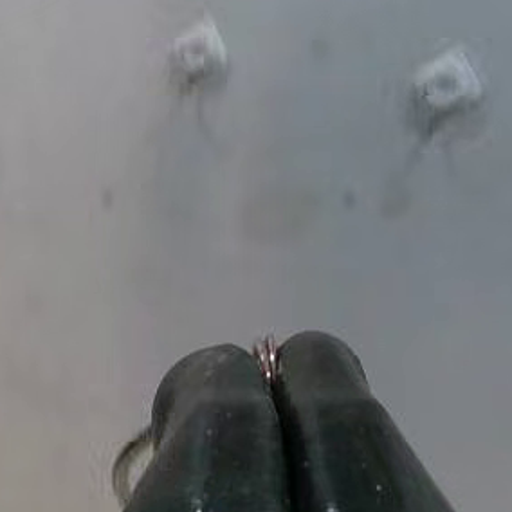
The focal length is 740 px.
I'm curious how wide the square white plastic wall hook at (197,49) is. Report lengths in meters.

0.054 meters.

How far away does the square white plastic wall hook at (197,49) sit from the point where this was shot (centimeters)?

68.1 centimeters.

